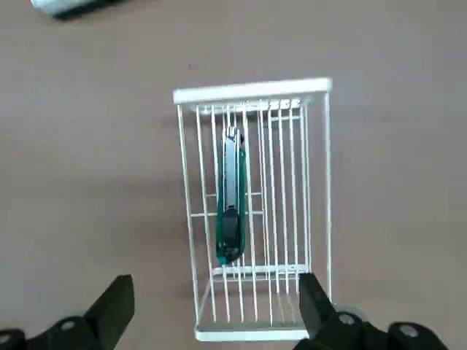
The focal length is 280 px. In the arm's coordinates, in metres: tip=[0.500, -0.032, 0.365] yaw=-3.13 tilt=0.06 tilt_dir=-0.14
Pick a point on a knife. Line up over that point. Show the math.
Knife: pixel (230, 200)
Spot straight below the gripper: (239, 197)
Gap right in the picture ≈ -0.013 m
Gap up in the picture ≈ -0.005 m
Picture right, in the arm's axes = (cos(yaw), sin(yaw)) = (cos(-3.13), sin(-3.13)) = (-1.000, -0.012)
Picture up, in the arm's axes = (-sin(yaw), cos(yaw)) = (0.012, -1.000)
Move = gap right · picture right + gap up · picture up = -0.013 · (-1.000, -0.012) + (-0.005) · (0.012, -1.000) = (0.013, 0.005) m
Target = tip + move = (0.500, -0.032) + (0.013, 0.005) = (0.513, -0.027) m
Length of the move = √(0.013² + 0.005²) = 0.014 m
Lined up to begin with (within 0.02 m)? 0.014 < 0.02, so yes
